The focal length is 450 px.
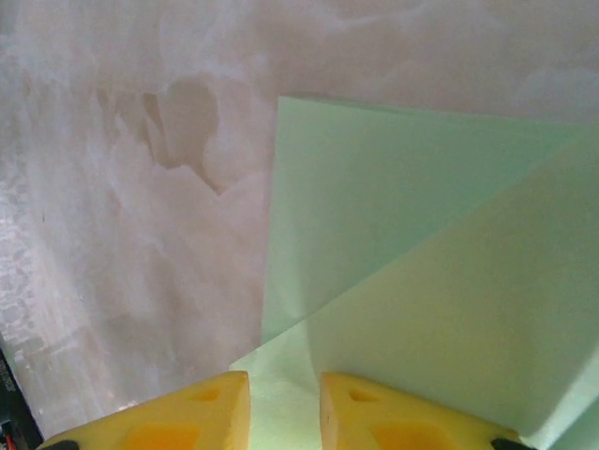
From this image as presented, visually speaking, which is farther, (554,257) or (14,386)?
(14,386)

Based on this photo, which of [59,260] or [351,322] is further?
[59,260]

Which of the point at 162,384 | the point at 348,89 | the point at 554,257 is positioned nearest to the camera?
the point at 554,257

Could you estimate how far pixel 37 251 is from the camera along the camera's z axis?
260mm

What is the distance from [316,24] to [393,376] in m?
0.07

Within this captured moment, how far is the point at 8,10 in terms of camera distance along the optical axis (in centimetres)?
22.6

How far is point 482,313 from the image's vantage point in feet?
0.23

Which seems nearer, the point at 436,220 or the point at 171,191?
the point at 436,220

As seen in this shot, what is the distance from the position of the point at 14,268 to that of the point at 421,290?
329 mm

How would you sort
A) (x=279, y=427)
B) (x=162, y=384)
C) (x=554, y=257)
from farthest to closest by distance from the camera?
(x=162, y=384), (x=279, y=427), (x=554, y=257)

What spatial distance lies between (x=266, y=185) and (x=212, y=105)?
27 mm

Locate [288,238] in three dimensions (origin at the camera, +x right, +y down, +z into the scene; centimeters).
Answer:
(-0.3, 0.3, 9.9)

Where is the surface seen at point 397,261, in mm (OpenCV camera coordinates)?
(17, 6, 79)

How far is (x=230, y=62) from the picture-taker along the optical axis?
0.341 ft

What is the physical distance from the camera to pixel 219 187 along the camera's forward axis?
11.6 centimetres

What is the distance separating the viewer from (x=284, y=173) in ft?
0.32

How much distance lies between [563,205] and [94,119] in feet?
0.52

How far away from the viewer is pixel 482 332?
0.230 ft

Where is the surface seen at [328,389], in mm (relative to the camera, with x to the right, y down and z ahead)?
(5, 31, 84)

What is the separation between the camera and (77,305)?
220mm

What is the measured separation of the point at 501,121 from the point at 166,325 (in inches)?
4.90

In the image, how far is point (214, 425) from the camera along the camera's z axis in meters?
0.07

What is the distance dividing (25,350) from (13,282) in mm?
53
